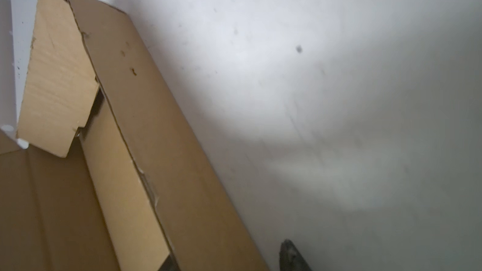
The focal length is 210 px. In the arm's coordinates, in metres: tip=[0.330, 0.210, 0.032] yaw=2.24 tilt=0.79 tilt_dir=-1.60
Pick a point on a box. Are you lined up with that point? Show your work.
Box: pixel (126, 202)
Going straight down, the gripper lands at: (232, 250)
Offset right in the image ≈ -0.130 m
Offset up in the image ≈ -0.007 m (measured in the arm's xy plane; from this camera angle, the point appears above the landing spot)
Image right, in the arm's axes = (cos(yaw), sin(yaw)) = (cos(2.24), sin(2.24)) = (-0.620, 0.784)
Image up, in the arm's axes = (-sin(yaw), cos(yaw)) = (-0.784, -0.620)
Move = offset right · image right + offset up · image up = -0.130 · (-0.620, 0.784) + (-0.007) · (-0.784, -0.620) = (0.086, -0.098) m
Target = tip + move = (0.330, 0.210) + (0.086, -0.098) = (0.416, 0.112) m
Length of the move = √(0.086² + (-0.098)²) = 0.130 m
Lined up (within 0.02 m)? 0.130 ≥ 0.02, so no
